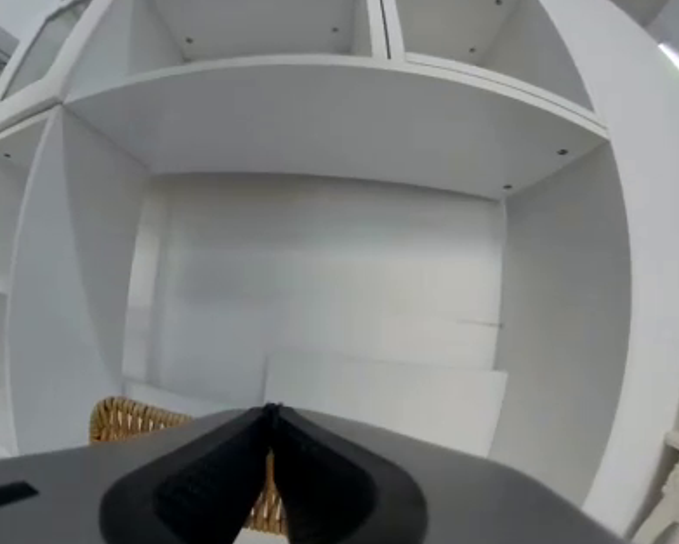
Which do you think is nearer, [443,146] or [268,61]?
[268,61]

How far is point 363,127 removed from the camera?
318 millimetres

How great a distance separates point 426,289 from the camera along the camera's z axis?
47.2cm

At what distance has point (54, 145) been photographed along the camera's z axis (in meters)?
0.191

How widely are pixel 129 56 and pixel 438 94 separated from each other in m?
0.489

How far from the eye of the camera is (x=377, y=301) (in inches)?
18.37

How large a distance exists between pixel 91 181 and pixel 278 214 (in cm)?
32.2

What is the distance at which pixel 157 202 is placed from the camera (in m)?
0.469

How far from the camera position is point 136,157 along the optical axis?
35.6 cm

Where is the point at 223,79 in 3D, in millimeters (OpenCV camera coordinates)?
(-110, -205, 222)

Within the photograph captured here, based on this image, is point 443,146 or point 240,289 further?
point 240,289

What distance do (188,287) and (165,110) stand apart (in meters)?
0.326

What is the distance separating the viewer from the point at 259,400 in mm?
441

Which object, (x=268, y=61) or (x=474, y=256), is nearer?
(x=268, y=61)

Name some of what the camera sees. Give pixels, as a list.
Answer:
- wicker box [131, 419]

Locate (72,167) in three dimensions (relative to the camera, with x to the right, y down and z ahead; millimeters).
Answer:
(-348, -151, 226)

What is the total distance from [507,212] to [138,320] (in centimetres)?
77.8

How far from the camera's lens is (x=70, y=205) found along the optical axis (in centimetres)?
23.2
